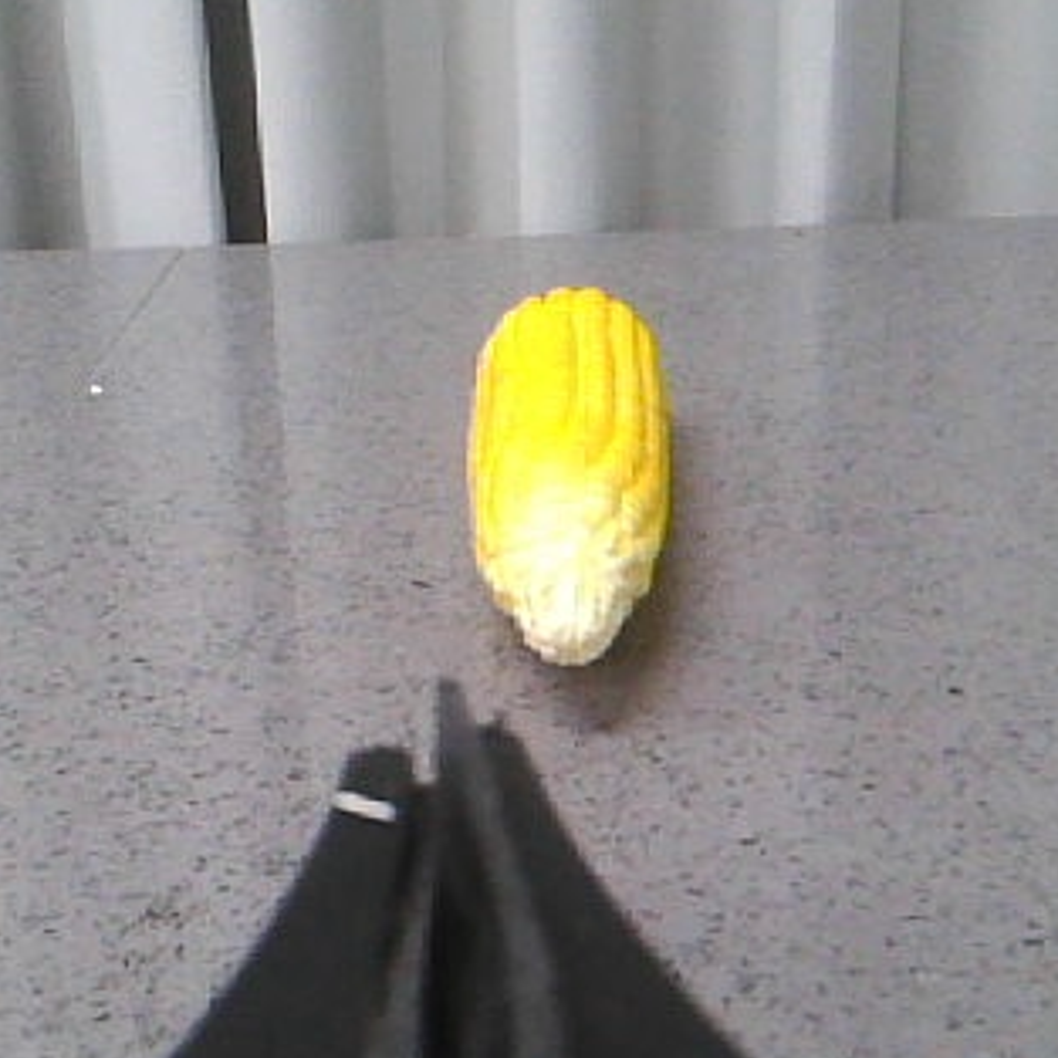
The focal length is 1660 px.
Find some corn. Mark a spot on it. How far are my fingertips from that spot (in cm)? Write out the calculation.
Where the fingertips would meet: at (454, 867), depth ≈ 11.7 cm
Corn: at (576, 461), depth ≈ 36.8 cm
Ahead = object depth - fingertip depth = 36.8 - 11.7 = 25.1 cm
Right of the fingertips ≈ 3.3 cm
Down from the fingertips ≈ -2.1 cm
Straight-line distance = sqrt(ahead^2 + right^2 + down^2) = sqrt(25.1^2 + 3.3^2 + (-2.1)^2) = 25.4 cm
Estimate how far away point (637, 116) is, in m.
0.732
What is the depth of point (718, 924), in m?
0.278
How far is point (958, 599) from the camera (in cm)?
38.7
